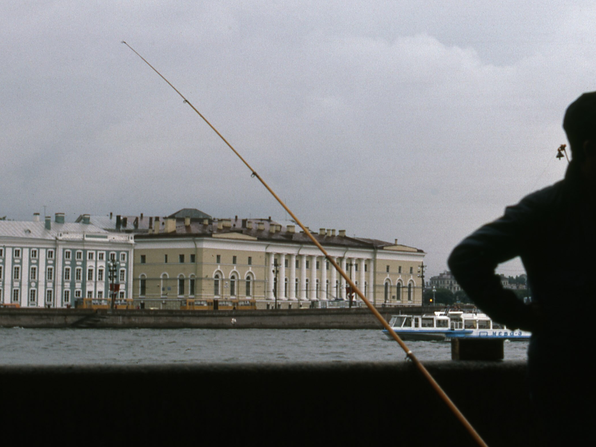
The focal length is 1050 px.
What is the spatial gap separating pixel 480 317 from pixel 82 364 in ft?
235

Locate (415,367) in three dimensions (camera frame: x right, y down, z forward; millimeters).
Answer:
(346, 425, 3092)

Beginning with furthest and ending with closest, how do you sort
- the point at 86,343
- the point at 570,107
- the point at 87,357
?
the point at 86,343 → the point at 87,357 → the point at 570,107

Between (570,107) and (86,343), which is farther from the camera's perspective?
(86,343)

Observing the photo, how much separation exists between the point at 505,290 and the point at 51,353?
46.9 m

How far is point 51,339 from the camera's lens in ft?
212

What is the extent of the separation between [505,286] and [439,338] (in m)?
63.6

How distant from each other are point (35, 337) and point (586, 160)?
6804cm

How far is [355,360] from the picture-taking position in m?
3.07

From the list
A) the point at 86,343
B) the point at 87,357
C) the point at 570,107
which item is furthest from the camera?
the point at 86,343

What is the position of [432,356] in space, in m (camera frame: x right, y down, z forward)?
(5.66, 5.59, 43.95)

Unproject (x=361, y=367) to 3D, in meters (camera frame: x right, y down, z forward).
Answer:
(0.19, 0.44, 3.20)

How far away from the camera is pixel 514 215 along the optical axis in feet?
7.12

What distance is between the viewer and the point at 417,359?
303 cm

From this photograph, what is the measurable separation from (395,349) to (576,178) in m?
51.7

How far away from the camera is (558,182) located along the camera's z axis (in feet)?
7.28

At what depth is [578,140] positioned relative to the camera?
218cm

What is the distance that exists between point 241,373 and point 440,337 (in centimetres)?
6317

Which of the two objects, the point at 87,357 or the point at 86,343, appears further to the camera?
the point at 86,343

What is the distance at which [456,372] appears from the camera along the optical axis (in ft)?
10.8

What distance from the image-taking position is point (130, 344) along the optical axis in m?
57.6

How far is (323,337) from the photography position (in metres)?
70.6

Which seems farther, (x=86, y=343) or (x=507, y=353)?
(x=86, y=343)
